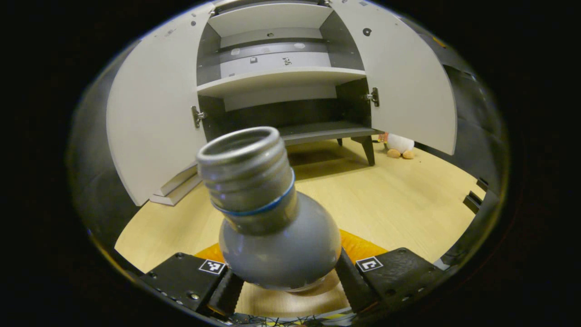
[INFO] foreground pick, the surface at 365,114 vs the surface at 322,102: The surface at 365,114
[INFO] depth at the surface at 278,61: 45.7 centimeters
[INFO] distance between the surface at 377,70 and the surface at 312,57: 38.6 centimeters
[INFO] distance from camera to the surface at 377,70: 22.4 centimeters
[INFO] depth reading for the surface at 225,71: 44.2 centimeters
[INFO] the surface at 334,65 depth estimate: 44.8 centimeters
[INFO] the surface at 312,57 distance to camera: 46.3 centimeters
